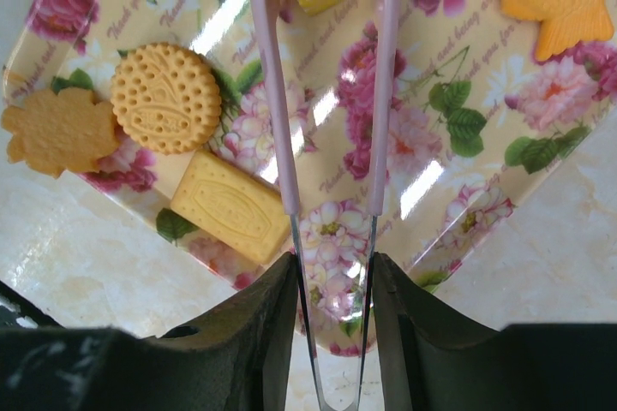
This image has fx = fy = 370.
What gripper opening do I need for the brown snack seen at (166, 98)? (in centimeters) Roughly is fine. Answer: ~5 cm
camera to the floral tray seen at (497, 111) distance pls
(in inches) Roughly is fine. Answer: ~7 in
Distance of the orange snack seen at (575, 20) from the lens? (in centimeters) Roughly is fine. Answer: ~14 cm
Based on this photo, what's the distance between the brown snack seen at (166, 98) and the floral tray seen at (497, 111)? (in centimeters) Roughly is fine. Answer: ~15 cm
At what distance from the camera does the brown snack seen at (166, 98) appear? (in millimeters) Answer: ~160 mm
